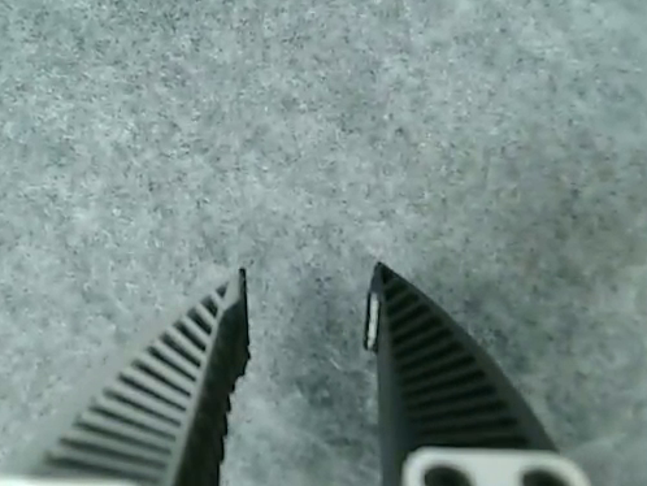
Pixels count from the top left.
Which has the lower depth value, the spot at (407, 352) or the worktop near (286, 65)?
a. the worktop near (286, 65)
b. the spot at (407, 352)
b.
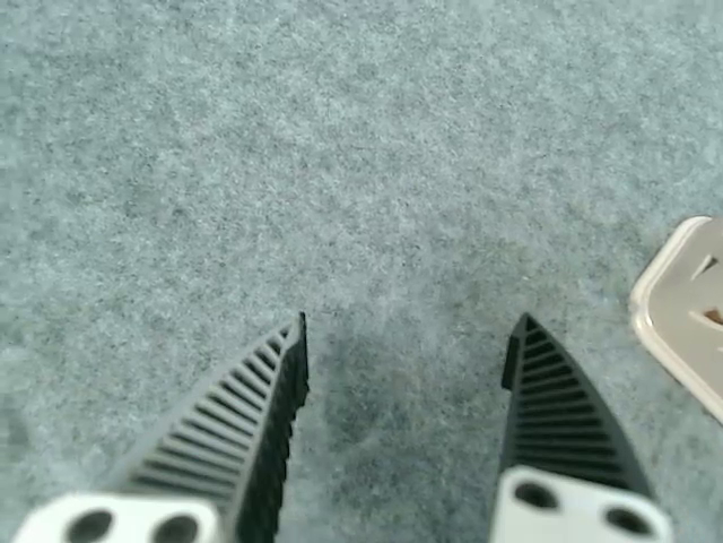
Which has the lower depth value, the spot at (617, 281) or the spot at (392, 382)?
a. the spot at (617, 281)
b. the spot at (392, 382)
b.
